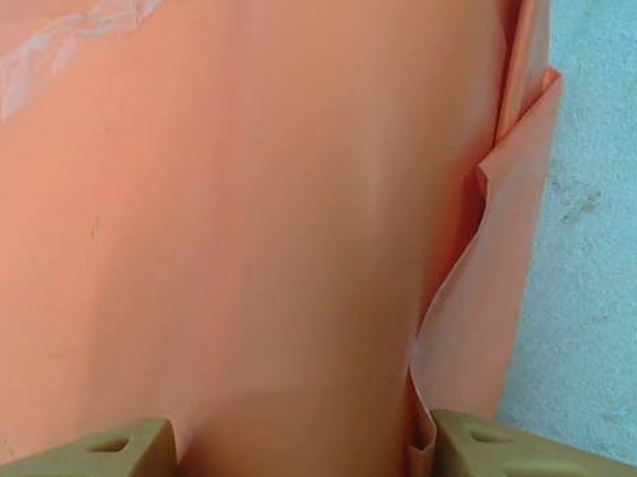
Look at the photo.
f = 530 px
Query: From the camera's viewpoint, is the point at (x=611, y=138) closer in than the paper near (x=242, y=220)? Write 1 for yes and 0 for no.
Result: 0
